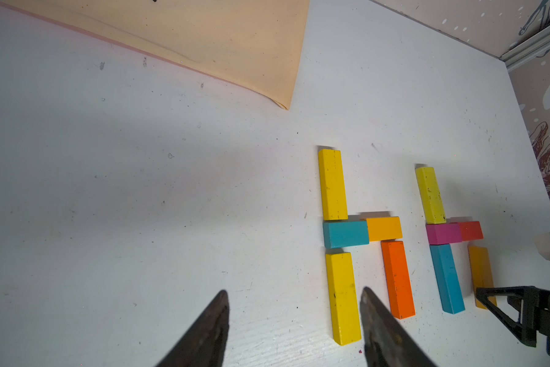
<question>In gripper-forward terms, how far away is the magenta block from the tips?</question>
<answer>19.4cm</answer>
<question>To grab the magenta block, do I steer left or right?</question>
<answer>right</answer>
